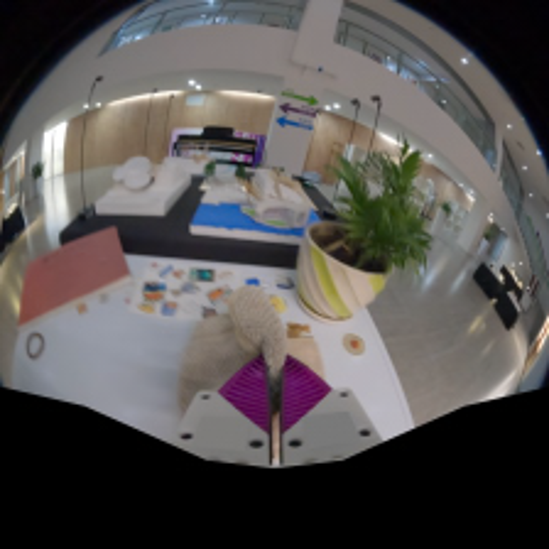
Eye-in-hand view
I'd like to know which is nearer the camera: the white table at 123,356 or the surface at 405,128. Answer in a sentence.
Out of the white table at 123,356 and the surface at 405,128, closest to the camera is the white table at 123,356.
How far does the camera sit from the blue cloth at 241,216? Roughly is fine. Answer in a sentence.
Relative to the camera, the blue cloth at 241,216 sits at a depth of 69 cm.
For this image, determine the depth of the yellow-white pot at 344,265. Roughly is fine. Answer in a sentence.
From the viewpoint of this photo, the yellow-white pot at 344,265 is 30 cm away.
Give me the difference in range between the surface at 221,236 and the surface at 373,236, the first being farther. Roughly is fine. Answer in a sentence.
Depth-wise, the surface at 221,236 exceeds the surface at 373,236 by 32 cm.
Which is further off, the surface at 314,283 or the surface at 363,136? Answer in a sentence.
Of the surface at 314,283 and the surface at 363,136, the more remote from the camera is the surface at 363,136.
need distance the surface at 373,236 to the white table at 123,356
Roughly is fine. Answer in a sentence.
The direct distance between the surface at 373,236 and the white table at 123,356 works out to 43 cm.
